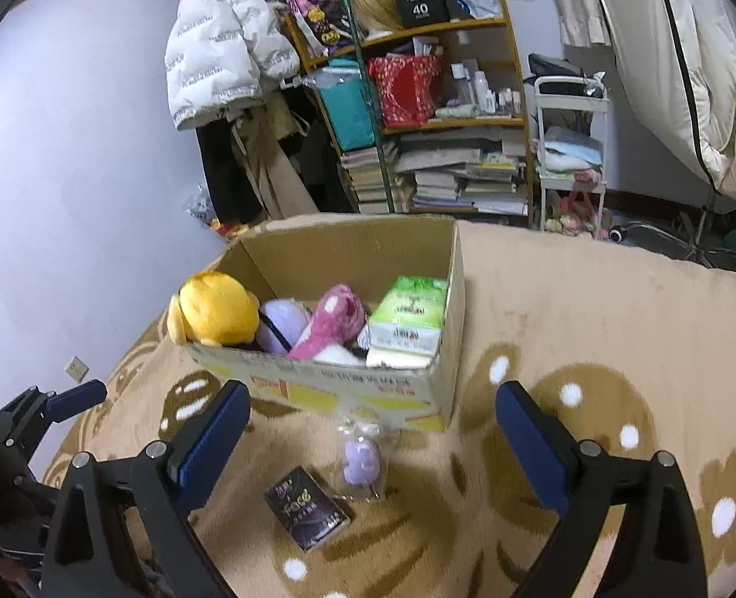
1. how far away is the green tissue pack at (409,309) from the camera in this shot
It's about 21.8 cm away.
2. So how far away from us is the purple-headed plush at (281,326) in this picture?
About 30.5 cm from the camera.
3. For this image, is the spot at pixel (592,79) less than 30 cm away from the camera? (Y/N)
N
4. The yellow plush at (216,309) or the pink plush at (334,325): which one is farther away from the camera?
Looks like the pink plush.
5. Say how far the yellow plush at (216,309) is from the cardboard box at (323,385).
Estimated: 11.6 cm.
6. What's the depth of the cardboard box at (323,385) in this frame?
Roughly 20.8 cm.
